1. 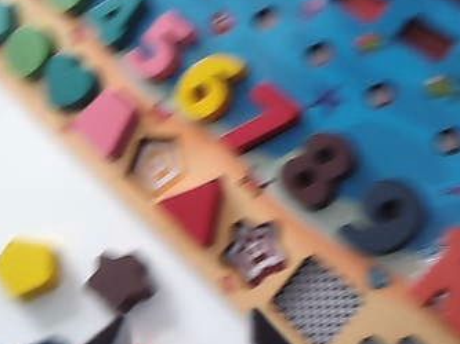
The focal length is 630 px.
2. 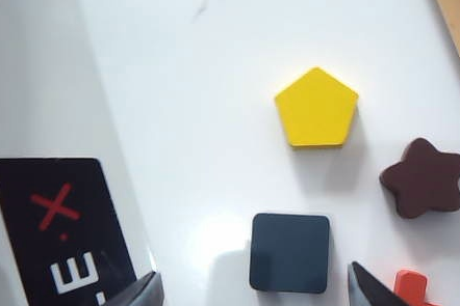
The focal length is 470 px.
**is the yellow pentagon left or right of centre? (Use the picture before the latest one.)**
left

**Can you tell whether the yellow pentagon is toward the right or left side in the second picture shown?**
right

